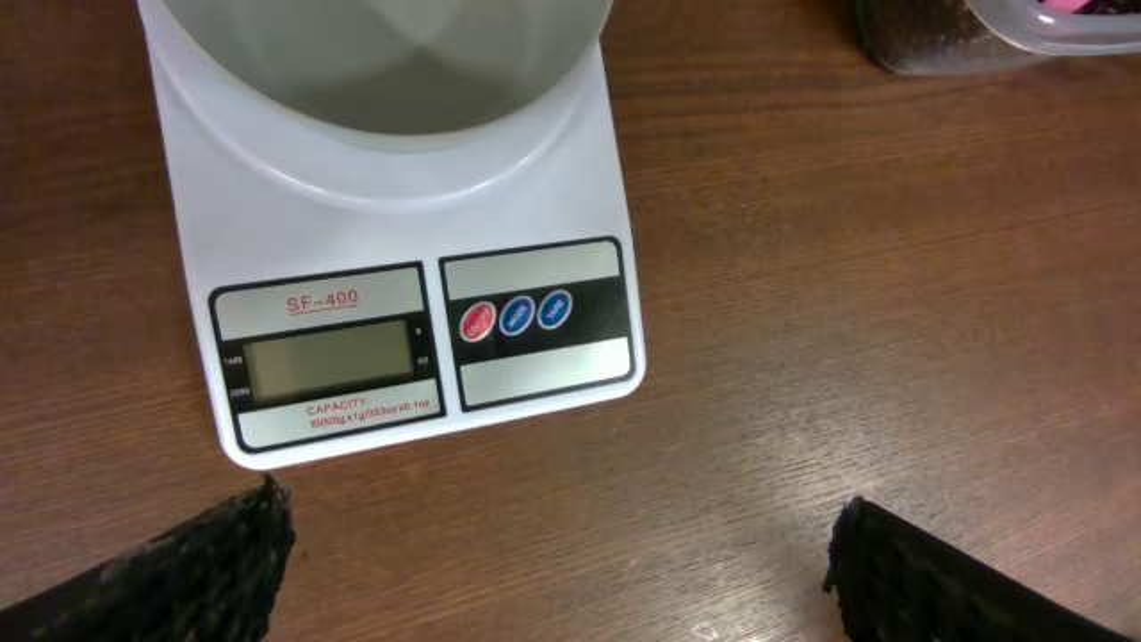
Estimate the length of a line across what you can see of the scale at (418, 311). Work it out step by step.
Real span ≈ 15.1 cm
Edges: (181, 238), (618, 164)
Apparent span = √((618 - 181)² + (238 - 164)²) = 443 px
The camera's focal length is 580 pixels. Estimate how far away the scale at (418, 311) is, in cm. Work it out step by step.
Distance from the camera = focal length · real span / apparent span = 580 · 15.1 / 443 = 19.8 cm
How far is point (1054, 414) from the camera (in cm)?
30.3
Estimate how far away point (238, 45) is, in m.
0.17
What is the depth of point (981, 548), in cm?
28.6
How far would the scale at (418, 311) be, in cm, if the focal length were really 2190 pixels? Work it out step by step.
Distance from the camera = focal length · real span / apparent span = 2190 · 15.1 / 443 = 74.6 cm
